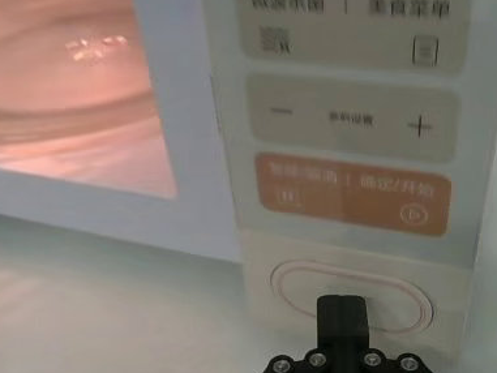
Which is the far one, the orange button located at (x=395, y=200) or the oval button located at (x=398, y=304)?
oval button
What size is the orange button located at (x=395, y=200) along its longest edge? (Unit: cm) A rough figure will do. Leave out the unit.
6
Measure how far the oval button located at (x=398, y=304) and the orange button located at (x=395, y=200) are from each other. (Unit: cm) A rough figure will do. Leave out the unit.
4
